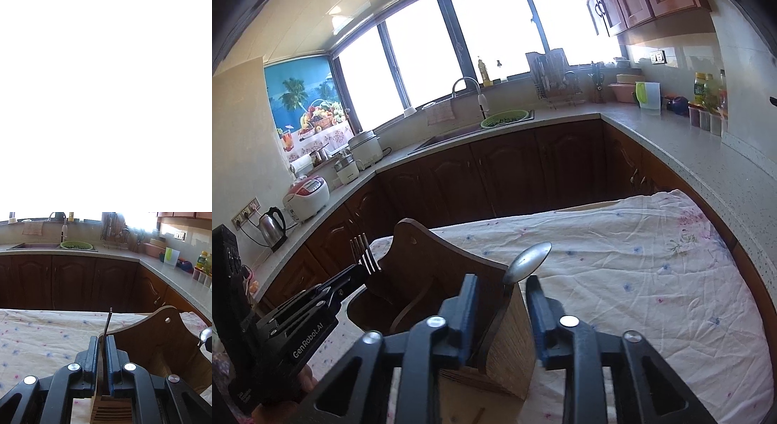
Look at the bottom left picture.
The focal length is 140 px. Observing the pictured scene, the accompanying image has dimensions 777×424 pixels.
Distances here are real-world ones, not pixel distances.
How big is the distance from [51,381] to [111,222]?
146.0 cm

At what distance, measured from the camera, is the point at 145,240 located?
1.419m

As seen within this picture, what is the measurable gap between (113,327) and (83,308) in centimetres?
93.9

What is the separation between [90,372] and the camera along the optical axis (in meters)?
0.080

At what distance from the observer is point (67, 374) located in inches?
2.93

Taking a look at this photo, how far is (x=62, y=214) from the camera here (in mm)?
1209

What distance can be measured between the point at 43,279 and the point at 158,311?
3.678ft

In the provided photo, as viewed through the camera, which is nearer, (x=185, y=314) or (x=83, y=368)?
(x=83, y=368)

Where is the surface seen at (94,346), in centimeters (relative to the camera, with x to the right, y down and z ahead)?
(-0.8, 2.2, 10.7)

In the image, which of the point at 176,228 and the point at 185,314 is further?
the point at 176,228

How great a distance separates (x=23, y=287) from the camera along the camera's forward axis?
1.062 meters

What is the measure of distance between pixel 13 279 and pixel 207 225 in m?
1.651

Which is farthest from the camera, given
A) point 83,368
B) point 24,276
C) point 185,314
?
point 24,276

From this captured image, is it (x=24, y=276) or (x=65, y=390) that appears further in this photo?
(x=24, y=276)

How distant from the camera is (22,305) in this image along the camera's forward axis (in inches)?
45.62

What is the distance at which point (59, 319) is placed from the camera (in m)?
0.374

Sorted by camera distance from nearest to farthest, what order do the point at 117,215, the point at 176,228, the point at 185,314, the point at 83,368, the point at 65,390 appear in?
the point at 65,390
the point at 83,368
the point at 185,314
the point at 117,215
the point at 176,228

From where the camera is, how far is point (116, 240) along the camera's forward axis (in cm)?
131.0

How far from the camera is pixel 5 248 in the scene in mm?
961

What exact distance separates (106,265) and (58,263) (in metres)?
0.388

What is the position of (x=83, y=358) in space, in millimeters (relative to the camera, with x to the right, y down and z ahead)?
(-15, 28, 95)

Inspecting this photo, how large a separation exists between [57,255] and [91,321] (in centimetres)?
82.5

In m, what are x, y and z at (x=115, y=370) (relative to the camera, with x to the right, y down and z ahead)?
(0.006, 0.031, 0.081)
